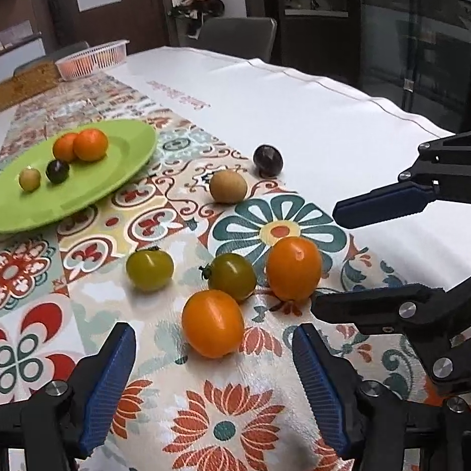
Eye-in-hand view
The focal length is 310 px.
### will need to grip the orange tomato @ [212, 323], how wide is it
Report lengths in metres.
0.030 m

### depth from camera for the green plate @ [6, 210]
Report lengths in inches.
10.7 in

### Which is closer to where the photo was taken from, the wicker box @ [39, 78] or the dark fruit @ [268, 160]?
The dark fruit

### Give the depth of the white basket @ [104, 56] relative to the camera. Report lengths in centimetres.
79.8 cm

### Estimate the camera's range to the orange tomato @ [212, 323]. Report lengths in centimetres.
14.3 cm

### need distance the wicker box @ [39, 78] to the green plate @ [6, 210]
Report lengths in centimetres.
80.7 cm

